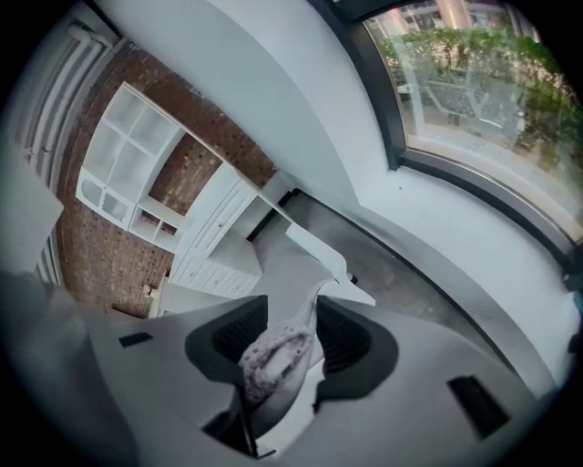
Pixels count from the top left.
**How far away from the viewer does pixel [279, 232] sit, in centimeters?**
145.9 centimeters

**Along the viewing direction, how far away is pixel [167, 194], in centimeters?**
103.7 centimeters

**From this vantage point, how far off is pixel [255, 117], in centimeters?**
59.9 centimeters

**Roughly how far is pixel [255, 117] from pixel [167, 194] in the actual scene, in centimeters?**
113.5 centimeters

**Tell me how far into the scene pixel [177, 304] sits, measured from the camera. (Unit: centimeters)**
117.0 centimeters

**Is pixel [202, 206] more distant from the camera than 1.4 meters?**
no

